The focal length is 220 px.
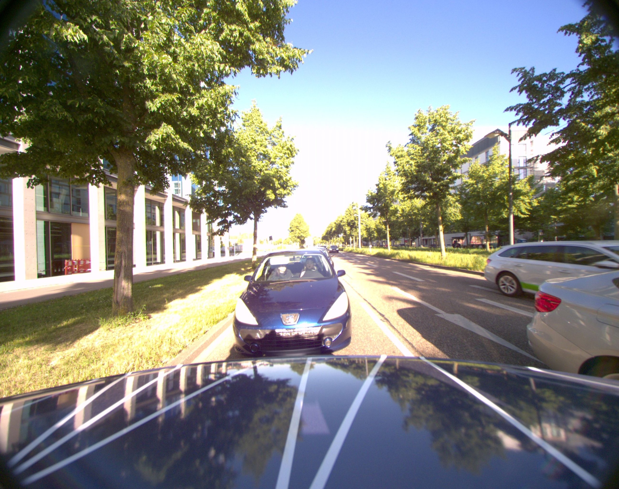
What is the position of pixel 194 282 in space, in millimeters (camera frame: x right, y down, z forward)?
(-5495, 1666, 10230)

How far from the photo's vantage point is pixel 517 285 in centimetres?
547

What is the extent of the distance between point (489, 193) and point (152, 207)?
35.2 meters

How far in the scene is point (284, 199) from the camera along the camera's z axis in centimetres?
1453

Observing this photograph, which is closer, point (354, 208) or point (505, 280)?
point (505, 280)

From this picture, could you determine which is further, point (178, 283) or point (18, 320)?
point (178, 283)

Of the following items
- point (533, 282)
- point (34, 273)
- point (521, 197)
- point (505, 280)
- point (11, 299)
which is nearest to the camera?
point (533, 282)

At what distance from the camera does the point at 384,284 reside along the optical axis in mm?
8945

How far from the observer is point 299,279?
571 cm

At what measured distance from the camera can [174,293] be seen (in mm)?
7973

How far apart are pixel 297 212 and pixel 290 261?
5097cm

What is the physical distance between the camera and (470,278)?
7.13 metres

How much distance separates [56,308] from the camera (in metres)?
6.46

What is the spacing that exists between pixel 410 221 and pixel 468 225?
1204 centimetres

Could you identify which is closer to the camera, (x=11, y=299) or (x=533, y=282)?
(x=533, y=282)

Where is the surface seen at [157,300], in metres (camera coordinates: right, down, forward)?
(-4.89, 1.72, 6.94)

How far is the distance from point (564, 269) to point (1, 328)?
39.7ft

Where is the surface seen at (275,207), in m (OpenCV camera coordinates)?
(-2.64, -2.93, 16.19)

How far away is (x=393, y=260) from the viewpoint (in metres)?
19.6

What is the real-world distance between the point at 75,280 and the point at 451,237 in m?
82.3

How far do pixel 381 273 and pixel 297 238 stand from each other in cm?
3448

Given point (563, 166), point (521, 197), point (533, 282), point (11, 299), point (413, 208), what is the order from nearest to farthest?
point (533, 282)
point (563, 166)
point (11, 299)
point (521, 197)
point (413, 208)

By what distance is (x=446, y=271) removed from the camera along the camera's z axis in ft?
38.8
